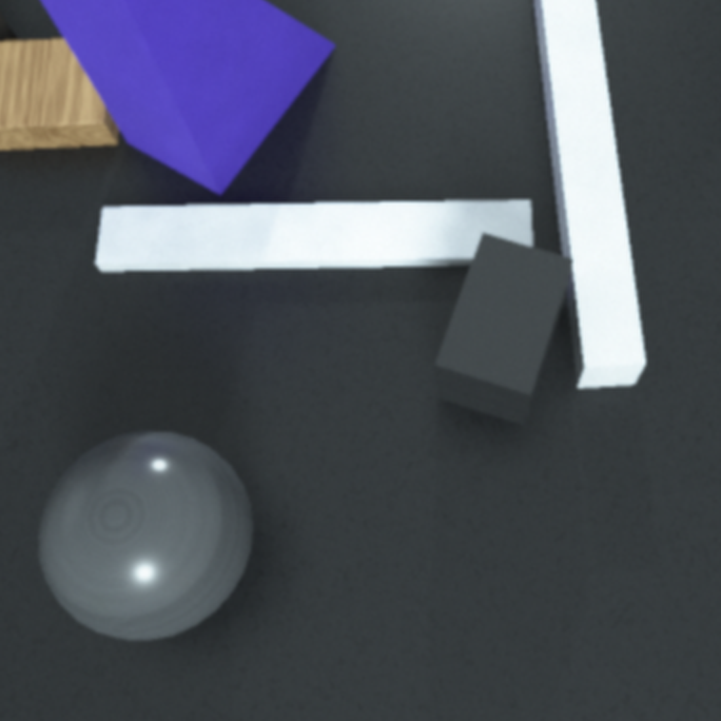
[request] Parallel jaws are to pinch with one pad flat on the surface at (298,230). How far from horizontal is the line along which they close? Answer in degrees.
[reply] Around 90°
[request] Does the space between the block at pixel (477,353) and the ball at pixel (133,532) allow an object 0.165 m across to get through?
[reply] No
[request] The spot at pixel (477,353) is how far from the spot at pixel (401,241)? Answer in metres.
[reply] Around 0.073 m
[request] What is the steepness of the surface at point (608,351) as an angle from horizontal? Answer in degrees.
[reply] Around 0°
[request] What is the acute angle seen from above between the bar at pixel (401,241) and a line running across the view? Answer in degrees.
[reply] Around 1°
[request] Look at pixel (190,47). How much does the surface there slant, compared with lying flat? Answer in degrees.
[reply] Around 90°
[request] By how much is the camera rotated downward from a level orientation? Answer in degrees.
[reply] Around 70°
